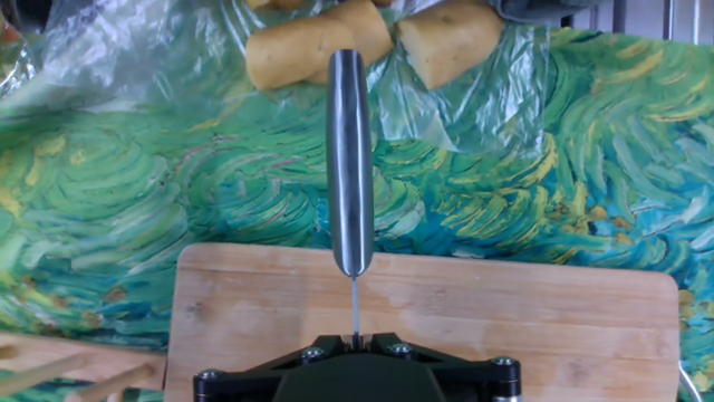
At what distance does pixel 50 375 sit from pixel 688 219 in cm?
42.6

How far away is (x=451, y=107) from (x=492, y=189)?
0.215ft

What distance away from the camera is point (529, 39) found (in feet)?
1.286

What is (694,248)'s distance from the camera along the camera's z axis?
364 mm

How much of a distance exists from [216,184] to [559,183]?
241 mm

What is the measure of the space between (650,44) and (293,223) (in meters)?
0.297

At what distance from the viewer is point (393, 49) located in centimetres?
38.9

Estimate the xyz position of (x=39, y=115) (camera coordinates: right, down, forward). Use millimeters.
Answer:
(-194, -29, 356)

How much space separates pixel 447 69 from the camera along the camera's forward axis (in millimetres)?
378

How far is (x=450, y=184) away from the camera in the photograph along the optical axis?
1.210 ft

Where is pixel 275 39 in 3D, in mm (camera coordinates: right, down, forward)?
(-43, -84, 368)

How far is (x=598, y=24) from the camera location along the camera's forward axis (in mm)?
399

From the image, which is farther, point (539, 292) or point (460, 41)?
point (460, 41)

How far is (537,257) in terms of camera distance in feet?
1.170

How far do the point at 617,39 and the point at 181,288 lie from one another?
35.7 centimetres

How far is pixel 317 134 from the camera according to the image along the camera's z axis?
37.8 centimetres

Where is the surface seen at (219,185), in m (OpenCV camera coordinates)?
(-0.082, 0.015, 0.365)

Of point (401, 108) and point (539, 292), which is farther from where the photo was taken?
point (401, 108)

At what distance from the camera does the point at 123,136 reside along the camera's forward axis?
374mm

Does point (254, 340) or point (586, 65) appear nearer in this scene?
point (254, 340)

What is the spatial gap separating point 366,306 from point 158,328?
13.6cm
